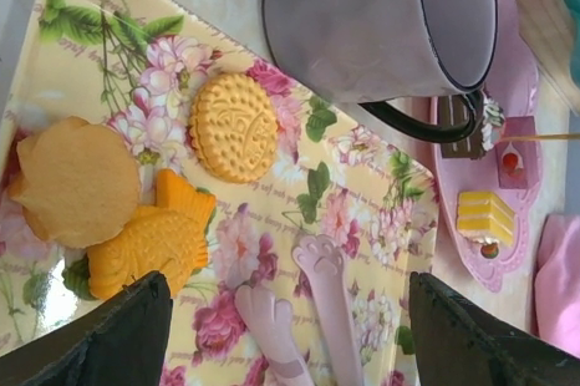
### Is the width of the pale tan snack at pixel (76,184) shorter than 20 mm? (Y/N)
N

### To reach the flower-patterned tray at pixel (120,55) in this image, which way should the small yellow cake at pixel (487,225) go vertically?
up

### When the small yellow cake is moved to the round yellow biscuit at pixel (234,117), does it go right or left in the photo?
left

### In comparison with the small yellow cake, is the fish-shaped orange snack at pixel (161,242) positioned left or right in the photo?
left

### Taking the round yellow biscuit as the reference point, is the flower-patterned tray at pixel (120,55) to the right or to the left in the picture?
left

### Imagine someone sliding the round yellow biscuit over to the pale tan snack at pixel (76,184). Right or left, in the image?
left

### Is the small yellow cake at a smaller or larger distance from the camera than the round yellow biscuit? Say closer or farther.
farther

